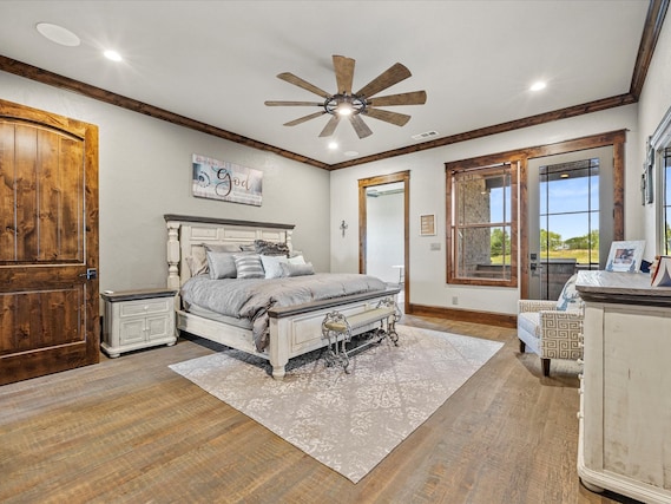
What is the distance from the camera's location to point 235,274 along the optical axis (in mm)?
4166

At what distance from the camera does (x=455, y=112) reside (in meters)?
4.26

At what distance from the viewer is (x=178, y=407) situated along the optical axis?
2.35m

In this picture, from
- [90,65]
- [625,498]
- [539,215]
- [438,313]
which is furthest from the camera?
[438,313]

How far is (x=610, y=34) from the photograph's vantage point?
2684 millimetres

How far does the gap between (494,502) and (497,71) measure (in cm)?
358

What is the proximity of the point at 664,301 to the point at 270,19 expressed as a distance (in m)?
3.00

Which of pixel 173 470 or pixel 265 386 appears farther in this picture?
pixel 265 386

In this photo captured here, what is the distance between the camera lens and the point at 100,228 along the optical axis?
12.2 ft

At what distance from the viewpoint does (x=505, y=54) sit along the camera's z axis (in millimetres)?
2973

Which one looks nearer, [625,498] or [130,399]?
[625,498]

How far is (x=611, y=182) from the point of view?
154 inches

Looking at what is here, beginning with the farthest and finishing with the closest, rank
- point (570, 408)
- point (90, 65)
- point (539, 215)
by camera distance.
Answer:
1. point (539, 215)
2. point (90, 65)
3. point (570, 408)

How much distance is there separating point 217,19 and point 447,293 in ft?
15.0

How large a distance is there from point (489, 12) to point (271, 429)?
334 centimetres

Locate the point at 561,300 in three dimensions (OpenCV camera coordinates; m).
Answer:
(2.25, 0.48, 3.19)

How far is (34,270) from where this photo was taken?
9.58ft

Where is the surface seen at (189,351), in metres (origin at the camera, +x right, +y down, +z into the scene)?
(-1.65, 1.12, 3.69)

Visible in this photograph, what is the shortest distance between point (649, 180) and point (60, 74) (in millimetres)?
5749

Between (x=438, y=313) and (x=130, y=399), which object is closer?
(x=130, y=399)

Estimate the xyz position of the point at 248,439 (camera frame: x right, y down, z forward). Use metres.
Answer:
(-0.52, 1.12, 1.95)

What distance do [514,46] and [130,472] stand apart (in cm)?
412

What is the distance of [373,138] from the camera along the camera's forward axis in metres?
5.22
